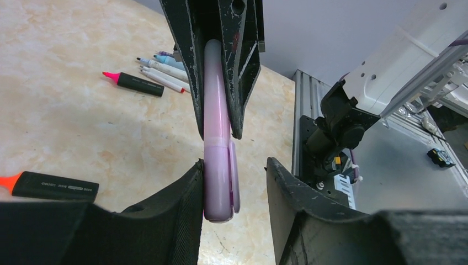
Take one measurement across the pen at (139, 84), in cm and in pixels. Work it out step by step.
Physical size ≈ 10.0 cm
Edge pixels: (102, 72), (162, 92)
Apparent size = √((162 − 102)² + (92 − 72)²) = 63 px
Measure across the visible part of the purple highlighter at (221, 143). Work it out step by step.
Physical size ≈ 9.3 cm
Edge pixels: (221, 70), (221, 222)
Apparent size = 222 − 70 = 152 px
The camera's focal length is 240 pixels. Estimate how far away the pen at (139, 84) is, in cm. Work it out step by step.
Distance from the camera = focal length × physical size ÷ apparent size = 240 × 10.0 ÷ 63 = 38.1 cm
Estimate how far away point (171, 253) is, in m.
0.065
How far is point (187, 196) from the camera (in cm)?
9.0
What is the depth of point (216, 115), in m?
0.144
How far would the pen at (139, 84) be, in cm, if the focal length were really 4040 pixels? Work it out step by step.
Distance from the camera = focal length × physical size ÷ apparent size = 4040 × 10.0 ÷ 63 = 641.3 cm
